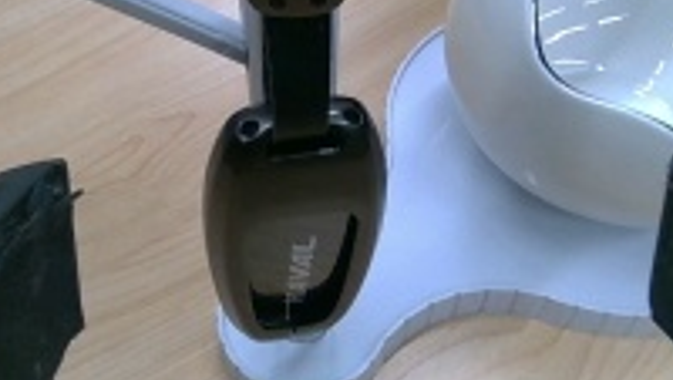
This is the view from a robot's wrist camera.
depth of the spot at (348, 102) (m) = 0.145
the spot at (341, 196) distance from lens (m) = 0.155
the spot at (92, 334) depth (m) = 0.256
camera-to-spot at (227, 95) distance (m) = 0.329
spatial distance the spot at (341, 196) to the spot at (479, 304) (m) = 0.126
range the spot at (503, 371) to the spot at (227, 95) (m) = 0.166
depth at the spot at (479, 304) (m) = 0.264
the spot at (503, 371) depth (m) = 0.256
